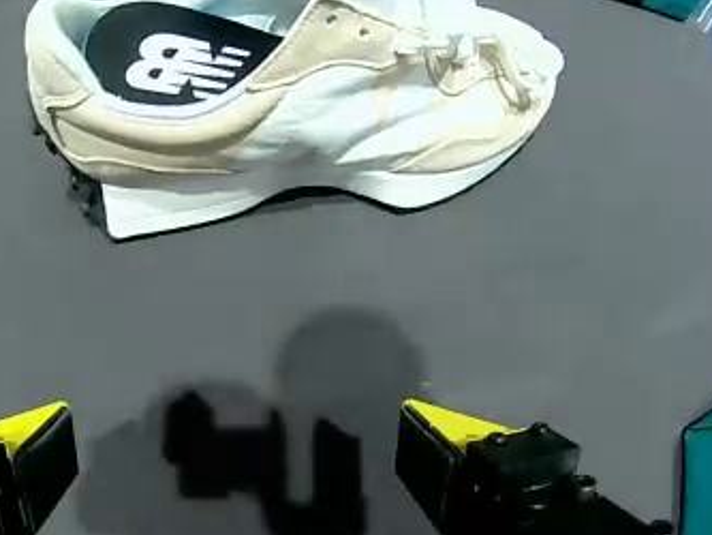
**If I'm looking through this camera, how far away is the surface at [345, 170] in mm? Just the number.**
215

**Measure how far the surface at [345, 170] and the surface at [435, 232] are from each other. (in mm) Just the number.**
65

**Can you tell how far the surface at [129, 193] is from the camera in mm? Just the number.**
192

**Let me know the depth of the surface at [435, 232]. (in mm) Just the number.**
248

